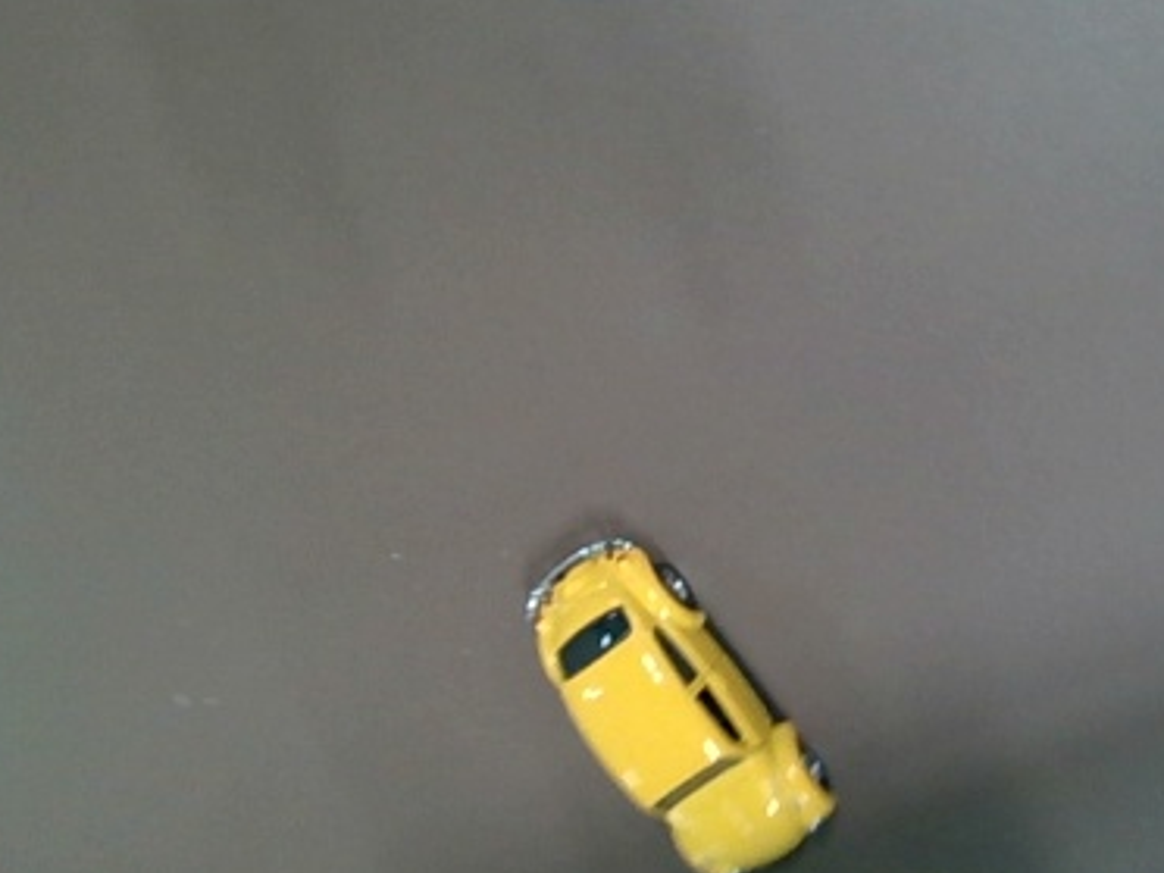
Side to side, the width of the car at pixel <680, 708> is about 4.9 cm.
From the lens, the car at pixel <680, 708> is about 34.2 cm away.
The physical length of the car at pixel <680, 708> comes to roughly 10.9 cm.
